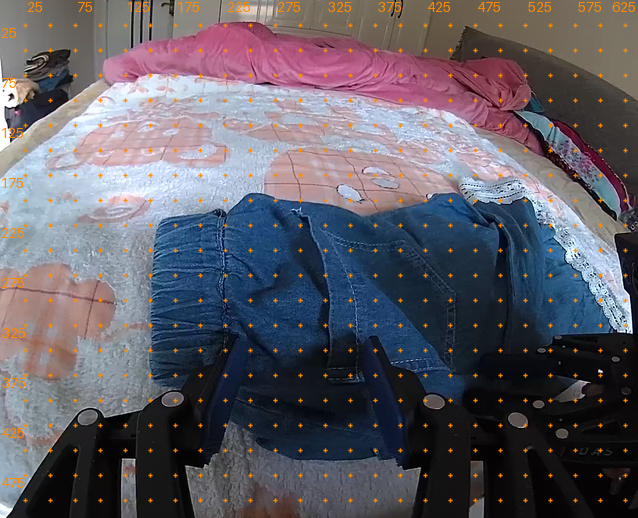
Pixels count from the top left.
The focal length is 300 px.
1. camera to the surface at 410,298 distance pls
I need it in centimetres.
17.9 cm.
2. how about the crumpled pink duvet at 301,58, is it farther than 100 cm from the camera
No.
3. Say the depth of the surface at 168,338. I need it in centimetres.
11.4 cm.
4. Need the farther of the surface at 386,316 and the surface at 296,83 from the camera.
The surface at 296,83.
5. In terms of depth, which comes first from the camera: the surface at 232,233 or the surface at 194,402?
The surface at 194,402.
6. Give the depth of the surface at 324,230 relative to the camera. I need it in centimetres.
17.8 cm.
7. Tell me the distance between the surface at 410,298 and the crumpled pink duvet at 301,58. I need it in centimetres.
80.8 cm.
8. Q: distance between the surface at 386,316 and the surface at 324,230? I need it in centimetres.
6.7 cm.
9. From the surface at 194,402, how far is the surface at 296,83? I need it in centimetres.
85.0 cm.
